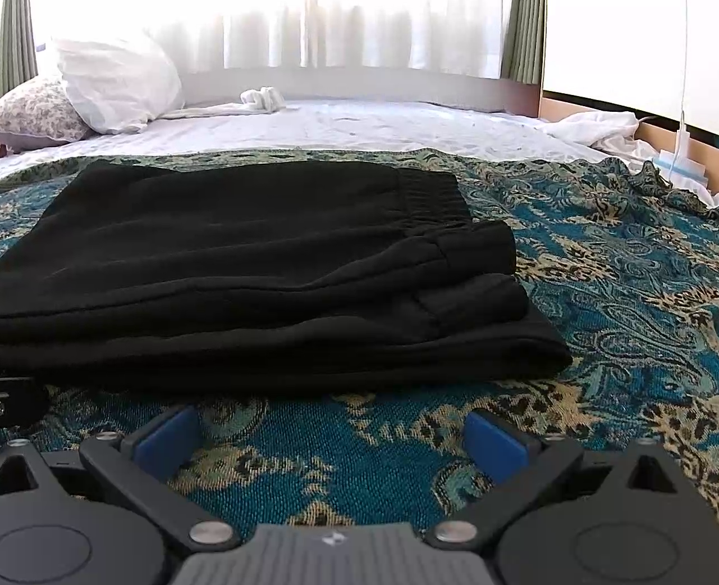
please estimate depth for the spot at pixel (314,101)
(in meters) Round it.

Maybe 1.45 meters.

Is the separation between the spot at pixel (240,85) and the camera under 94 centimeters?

No

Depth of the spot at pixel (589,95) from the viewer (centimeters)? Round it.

About 113 centimeters from the camera.

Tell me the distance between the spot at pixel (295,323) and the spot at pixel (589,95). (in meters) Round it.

They're about 1.41 meters apart.

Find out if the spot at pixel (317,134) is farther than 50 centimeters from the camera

Yes

